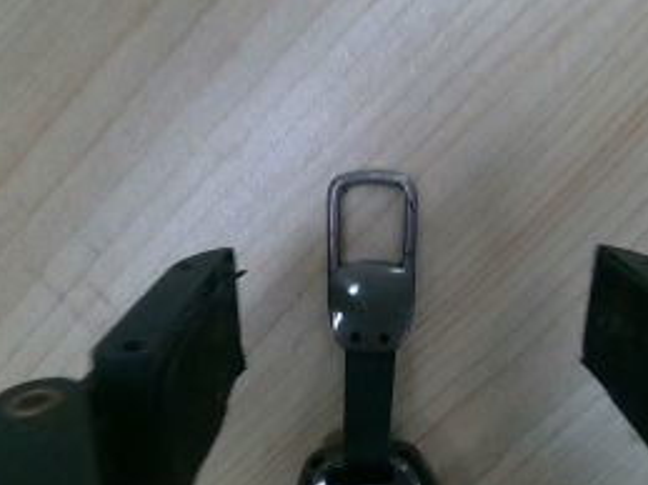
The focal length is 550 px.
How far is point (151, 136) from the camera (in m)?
0.133
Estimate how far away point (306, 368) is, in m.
0.140
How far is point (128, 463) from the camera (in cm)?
7.0
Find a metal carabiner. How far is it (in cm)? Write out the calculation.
Pixel: (371, 283)
Edge pixels: (372, 171), (372, 351)
Size in the image = 351 - 171 = 180 px
Actual size ≈ 4.2 cm
Depth = focal length × actual size / size in the image = 550 × 4.2 / 180 = 12.8 cm
